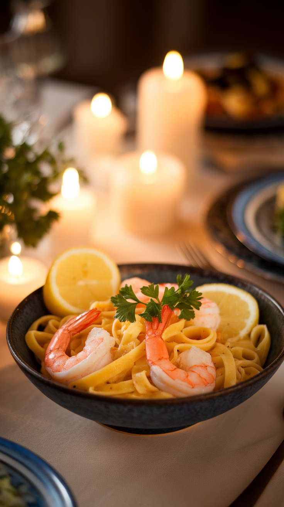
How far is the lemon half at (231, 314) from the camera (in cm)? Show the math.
Edge pixels: (213, 283), (242, 339)
Physical size ≈ 4.9 cm
Apparent size = √((242 - 213)² + (339 - 283)²) = 63 px
Focal length ≈ 1120 px
Depth = focal length × physical size / apparent size = 1120 × 4.9 / 63 = 87.1 cm
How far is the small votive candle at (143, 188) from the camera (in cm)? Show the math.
Edge pixels: (148, 151), (148, 234)
Physical size ≈ 7.8 cm
Apparent size = 234 - 151 = 83 px
Depth = focal length × physical size / apparent size = 1120 × 7.8 / 83 = 105.3 cm
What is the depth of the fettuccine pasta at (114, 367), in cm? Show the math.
Edge pixels: (35, 355), (271, 341)
Physical size ≈ 18.0 cm
Apparent size = √((271 - 35)² + (355 - 341)²) = 236 px
Depth = focal length × physical size / apparent size = 1120 × 18.0 / 236 = 85.4 cm
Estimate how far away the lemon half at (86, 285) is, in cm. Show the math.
Edge pixels: (45, 282), (120, 282)
Physical size ≈ 6.0 cm
Apparent size = 120 - 45 = 75 px
Depth = focal length × physical size / apparent size = 1120 × 6.0 / 75 = 89.6 cm
